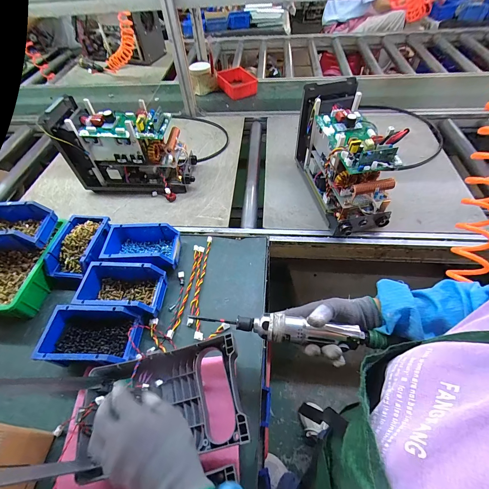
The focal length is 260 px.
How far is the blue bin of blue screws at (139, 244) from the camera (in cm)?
62.5
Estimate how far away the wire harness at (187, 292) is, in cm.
60.1
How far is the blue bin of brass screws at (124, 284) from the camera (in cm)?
56.1
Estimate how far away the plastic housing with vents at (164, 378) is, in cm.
42.1
